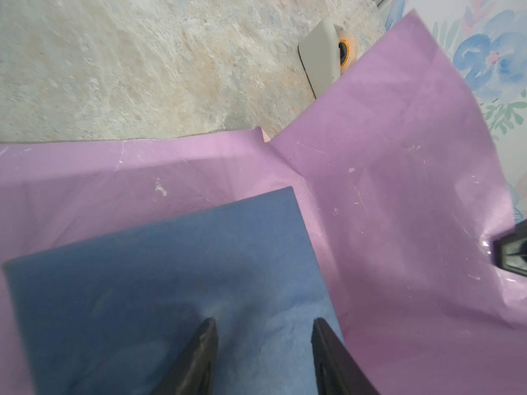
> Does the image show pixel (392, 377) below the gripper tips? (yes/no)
yes
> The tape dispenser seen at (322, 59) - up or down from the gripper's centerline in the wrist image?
up
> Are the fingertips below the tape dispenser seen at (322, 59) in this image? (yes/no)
yes
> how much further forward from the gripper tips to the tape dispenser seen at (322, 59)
27.7 cm
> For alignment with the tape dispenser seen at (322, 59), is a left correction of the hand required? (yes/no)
no
